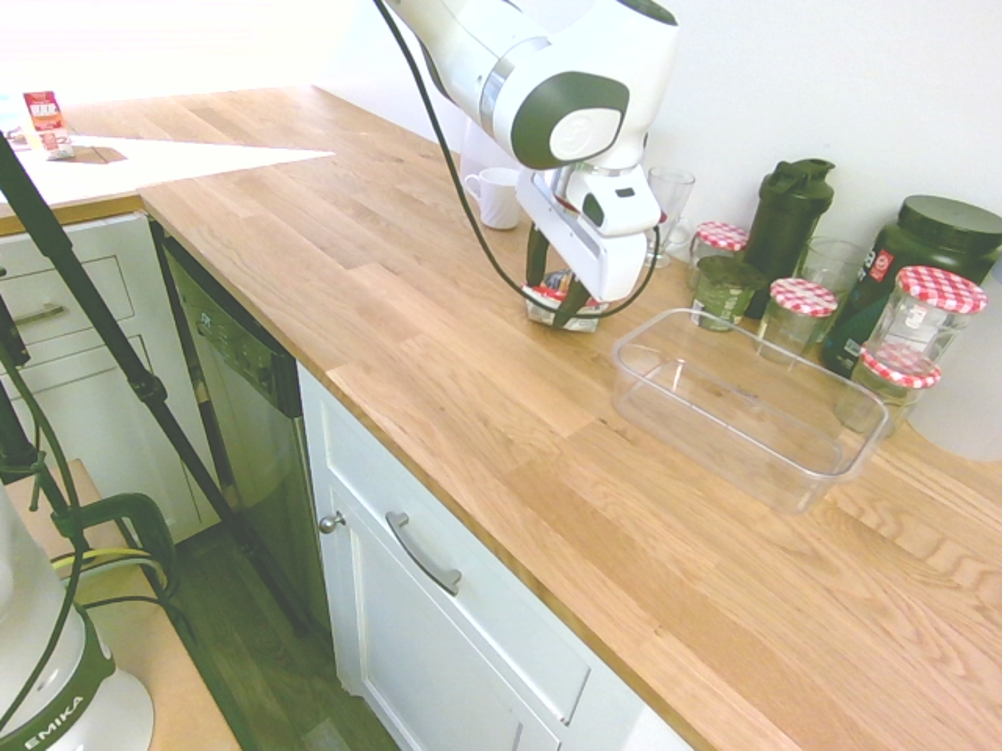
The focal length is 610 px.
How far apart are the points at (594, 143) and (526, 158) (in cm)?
5.9
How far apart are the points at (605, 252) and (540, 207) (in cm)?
13.1
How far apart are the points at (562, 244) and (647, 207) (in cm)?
10.7
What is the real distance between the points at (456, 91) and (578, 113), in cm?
12.2
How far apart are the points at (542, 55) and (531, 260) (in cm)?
29.1
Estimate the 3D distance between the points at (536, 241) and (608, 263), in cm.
15.5
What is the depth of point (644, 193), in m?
0.59
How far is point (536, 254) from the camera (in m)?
0.73
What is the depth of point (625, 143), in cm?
55.2
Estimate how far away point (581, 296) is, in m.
0.67
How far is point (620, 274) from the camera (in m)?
0.60
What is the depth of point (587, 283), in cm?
63.1
